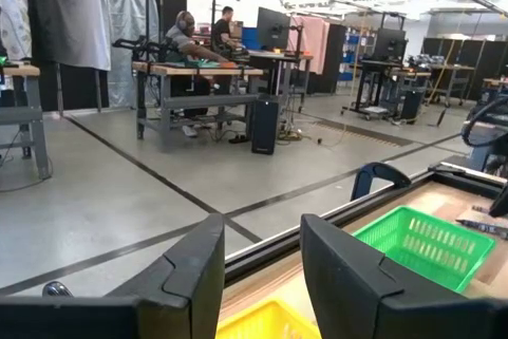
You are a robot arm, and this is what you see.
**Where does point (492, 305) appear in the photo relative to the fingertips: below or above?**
Point (492, 305) appears below the fingertips in the photo.

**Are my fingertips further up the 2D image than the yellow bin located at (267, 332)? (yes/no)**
Yes.

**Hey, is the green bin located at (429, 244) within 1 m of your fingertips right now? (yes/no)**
yes

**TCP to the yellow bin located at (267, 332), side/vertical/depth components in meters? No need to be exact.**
Should be 0.01 m right, 0.15 m down and 0.11 m forward.

